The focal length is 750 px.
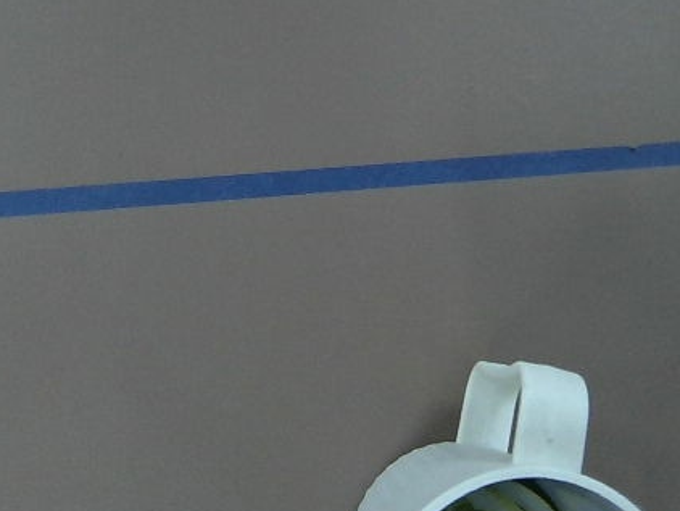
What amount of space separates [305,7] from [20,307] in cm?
16.3

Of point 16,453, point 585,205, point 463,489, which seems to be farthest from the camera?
point 585,205

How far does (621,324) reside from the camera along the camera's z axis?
29.2 cm

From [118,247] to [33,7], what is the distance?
10.6 centimetres

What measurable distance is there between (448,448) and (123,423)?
0.389 feet

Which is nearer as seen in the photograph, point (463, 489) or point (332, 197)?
point (463, 489)

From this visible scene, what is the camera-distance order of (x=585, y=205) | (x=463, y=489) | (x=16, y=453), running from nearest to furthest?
1. (x=463, y=489)
2. (x=16, y=453)
3. (x=585, y=205)

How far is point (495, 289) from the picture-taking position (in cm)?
29.2

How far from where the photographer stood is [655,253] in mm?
297

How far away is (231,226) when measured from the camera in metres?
0.291

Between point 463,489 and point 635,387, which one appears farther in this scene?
point 635,387

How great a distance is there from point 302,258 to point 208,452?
0.079 m

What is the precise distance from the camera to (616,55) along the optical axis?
1.013 feet

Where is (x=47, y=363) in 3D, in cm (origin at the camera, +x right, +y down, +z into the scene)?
(-10.8, 4.0, 28.0)

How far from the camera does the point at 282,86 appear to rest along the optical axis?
0.986 feet

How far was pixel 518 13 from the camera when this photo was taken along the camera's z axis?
1.016ft

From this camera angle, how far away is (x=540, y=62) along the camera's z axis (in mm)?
307

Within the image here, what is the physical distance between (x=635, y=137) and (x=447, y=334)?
0.370ft

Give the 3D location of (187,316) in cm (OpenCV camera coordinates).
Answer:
(-5.8, 2.3, 28.5)

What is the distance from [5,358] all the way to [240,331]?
0.285 feet

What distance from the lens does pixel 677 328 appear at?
293 mm

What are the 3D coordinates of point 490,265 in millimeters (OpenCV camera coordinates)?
(59, 4, 293)

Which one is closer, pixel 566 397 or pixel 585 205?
pixel 566 397
